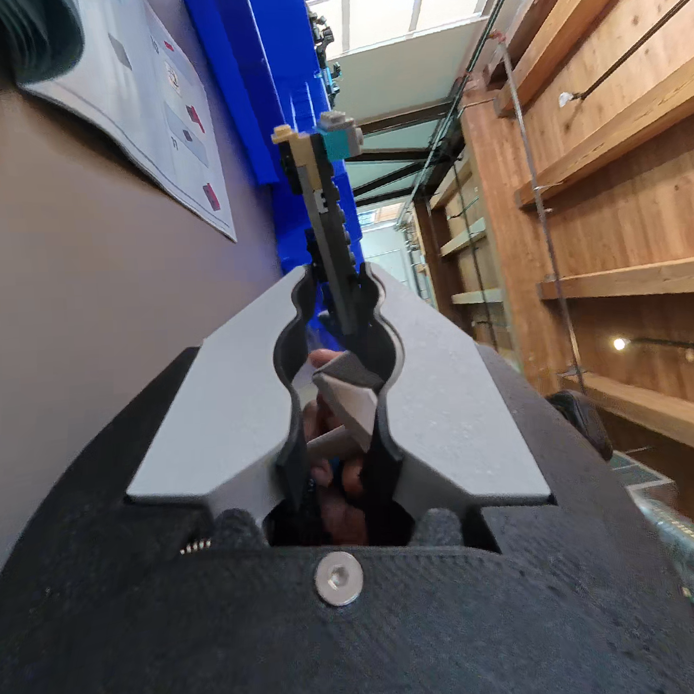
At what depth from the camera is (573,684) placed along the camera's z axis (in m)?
0.047

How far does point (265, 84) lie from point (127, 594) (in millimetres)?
398

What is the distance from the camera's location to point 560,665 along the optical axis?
4.8 cm

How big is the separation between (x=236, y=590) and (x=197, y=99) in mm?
319

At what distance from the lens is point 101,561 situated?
0.190 feet

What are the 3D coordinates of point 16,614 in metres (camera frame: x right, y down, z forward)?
(-0.042, 0.033, 0.053)

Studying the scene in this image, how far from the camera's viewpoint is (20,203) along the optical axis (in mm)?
103

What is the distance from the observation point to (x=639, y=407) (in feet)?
12.309

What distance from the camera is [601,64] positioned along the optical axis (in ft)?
11.074

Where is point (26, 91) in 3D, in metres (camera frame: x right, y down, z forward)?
(-0.096, -0.077, 0.109)

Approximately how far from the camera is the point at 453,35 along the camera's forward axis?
3.994m

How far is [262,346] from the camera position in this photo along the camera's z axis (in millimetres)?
94

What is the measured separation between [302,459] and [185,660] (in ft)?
0.128

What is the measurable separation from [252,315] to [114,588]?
0.209 feet

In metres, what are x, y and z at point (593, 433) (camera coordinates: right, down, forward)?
(0.137, 0.046, 0.233)

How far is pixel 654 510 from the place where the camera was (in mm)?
3014

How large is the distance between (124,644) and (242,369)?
0.163 ft
